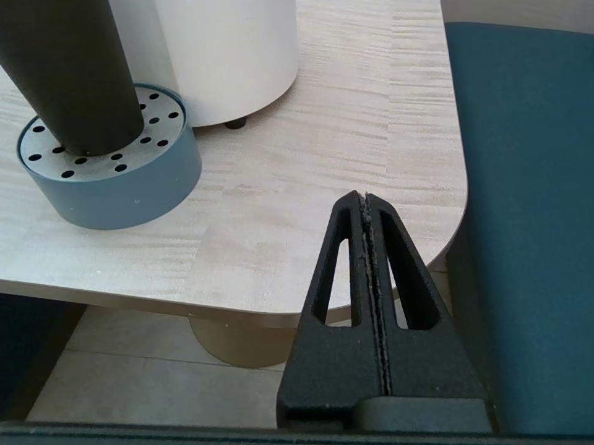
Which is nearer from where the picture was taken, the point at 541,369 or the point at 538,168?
the point at 541,369

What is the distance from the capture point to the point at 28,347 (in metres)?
0.932

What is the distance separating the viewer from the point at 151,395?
0.982 meters

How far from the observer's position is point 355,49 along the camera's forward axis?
1.570 ft

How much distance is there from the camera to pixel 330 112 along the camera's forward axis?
1.308 feet

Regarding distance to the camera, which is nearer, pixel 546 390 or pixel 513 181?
pixel 546 390

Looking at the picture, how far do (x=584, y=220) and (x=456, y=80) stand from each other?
483 mm

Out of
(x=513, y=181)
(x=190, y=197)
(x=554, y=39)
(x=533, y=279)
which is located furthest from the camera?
(x=554, y=39)

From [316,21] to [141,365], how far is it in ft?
2.983

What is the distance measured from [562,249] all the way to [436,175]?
0.454m

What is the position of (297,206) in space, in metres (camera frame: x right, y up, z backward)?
(0.001, 0.013, -0.319)

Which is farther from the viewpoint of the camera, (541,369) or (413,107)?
(541,369)

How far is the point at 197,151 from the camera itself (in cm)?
34.4

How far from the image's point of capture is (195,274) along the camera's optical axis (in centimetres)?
28.2

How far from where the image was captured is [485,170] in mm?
769

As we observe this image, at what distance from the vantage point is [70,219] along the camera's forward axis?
30.9 centimetres

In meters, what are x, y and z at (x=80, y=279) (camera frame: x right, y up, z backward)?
(-0.148, -0.039, -0.283)

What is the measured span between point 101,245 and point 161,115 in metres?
0.109

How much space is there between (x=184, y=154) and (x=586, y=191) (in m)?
0.760

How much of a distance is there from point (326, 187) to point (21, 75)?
21.3 cm

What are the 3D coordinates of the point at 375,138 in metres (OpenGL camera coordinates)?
(0.075, 0.079, -0.371)

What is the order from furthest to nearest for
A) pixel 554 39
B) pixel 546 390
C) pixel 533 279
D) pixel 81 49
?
pixel 554 39, pixel 533 279, pixel 546 390, pixel 81 49

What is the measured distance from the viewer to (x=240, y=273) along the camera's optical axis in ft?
0.922
